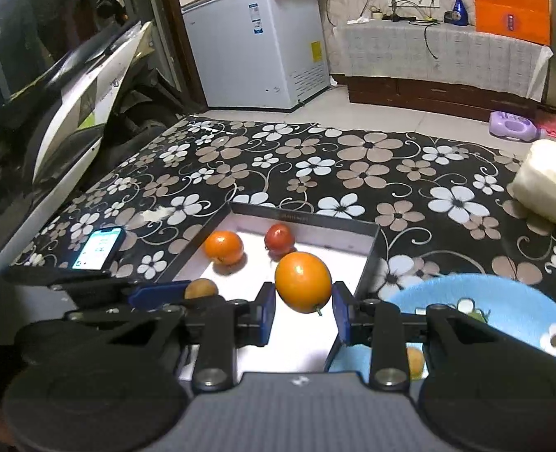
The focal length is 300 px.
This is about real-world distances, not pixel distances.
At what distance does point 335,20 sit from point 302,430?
2.338 meters

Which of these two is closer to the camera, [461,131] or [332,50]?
[461,131]

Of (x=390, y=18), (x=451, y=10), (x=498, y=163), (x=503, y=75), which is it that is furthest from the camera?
(x=390, y=18)

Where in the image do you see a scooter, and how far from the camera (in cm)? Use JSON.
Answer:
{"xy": [70, 97], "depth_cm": 84.8}

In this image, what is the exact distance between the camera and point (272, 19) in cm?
144.4

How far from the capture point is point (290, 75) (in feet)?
5.686

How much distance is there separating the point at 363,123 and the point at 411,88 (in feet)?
1.192

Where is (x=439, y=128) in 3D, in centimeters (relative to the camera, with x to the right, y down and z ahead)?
(82.0, -50.1, 135.6)

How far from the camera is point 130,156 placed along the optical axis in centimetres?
113.0

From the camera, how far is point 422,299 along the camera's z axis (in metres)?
0.213

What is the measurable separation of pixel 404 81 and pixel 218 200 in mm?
1521

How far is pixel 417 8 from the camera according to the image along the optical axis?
4.649 ft

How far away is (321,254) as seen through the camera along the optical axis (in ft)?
1.004

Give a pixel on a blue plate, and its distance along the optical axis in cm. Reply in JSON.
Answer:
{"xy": [518, 311], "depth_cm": 17.9}

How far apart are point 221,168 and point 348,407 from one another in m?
0.485

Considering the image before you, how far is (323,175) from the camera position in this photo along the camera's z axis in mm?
420

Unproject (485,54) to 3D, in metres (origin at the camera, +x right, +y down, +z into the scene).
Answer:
(1.012, -0.847, 1.071)

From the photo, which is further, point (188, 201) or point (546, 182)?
point (188, 201)

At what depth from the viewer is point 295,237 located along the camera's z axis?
1.054ft
